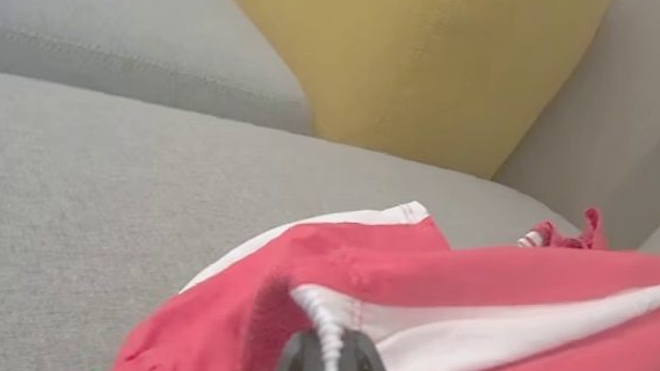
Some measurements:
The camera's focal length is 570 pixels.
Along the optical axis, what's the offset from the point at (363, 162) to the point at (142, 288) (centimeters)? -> About -26.0 cm.
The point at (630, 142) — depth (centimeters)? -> About 80.9 cm.
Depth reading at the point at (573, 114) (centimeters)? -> About 86.0 cm.
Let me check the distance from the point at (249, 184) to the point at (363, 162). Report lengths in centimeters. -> About 16.1 cm.
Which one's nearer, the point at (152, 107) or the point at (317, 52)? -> The point at (152, 107).
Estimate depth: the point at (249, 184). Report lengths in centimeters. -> About 36.3 cm.
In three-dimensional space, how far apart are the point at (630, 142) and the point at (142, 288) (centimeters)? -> About 76.3 cm.
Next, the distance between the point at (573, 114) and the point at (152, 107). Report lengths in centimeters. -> About 66.6 cm.
